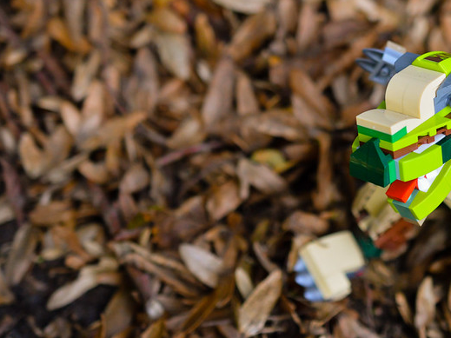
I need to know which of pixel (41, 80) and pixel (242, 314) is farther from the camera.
pixel (41, 80)
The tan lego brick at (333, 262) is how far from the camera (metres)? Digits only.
0.266
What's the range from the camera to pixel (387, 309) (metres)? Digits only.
0.275
